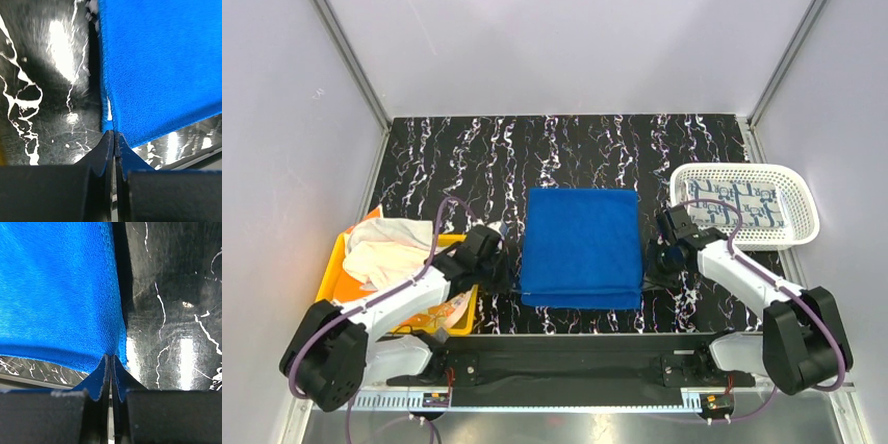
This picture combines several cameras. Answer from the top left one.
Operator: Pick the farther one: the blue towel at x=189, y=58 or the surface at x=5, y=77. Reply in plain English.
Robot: Of the pair the blue towel at x=189, y=58 and the surface at x=5, y=77, the one farther out is the blue towel at x=189, y=58.
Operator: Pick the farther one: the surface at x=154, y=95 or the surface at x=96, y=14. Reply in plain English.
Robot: Of the pair the surface at x=154, y=95 and the surface at x=96, y=14, the one farther out is the surface at x=154, y=95.
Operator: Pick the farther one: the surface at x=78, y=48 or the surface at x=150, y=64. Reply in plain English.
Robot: Of the pair the surface at x=78, y=48 and the surface at x=150, y=64, the one farther out is the surface at x=150, y=64.
